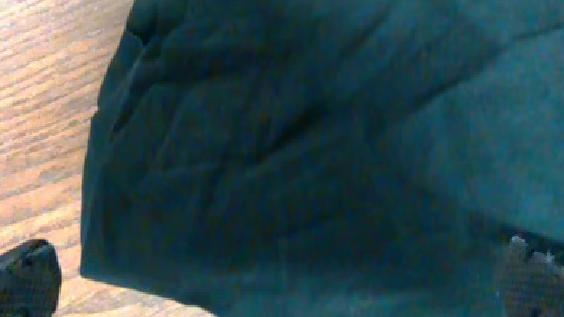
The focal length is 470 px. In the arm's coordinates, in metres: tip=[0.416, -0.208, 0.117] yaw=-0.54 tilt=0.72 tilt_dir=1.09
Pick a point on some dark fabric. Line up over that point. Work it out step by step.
Dark fabric: at (425, 67)
Where the gripper would land: (292, 241)
Gap right in the picture ≈ 0.064 m
Gap up in the picture ≈ 0.080 m
Picture right, in the arm's axes = (cos(yaw), sin(yaw)) = (cos(-0.54), sin(-0.54)) = (0.858, -0.514)
Picture up, in the arm's axes = (-sin(yaw), cos(yaw)) = (0.514, 0.858)
Move = gap right × picture right + gap up × picture up = 0.064 × (0.858, -0.514) + 0.080 × (0.514, 0.858) = (0.096, 0.036) m
Goal = tip + move = (0.416, -0.208) + (0.096, 0.036) = (0.512, -0.172) m
Length of the move = √(0.096² + 0.036²) = 0.103 m
Lined up before the move (within 0.02 m)? 0.103 ≥ 0.02, so no
